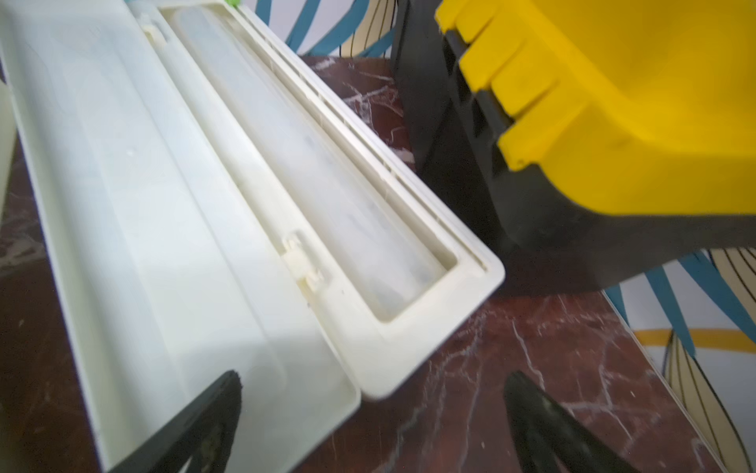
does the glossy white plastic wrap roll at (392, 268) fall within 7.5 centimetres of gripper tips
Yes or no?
Yes.

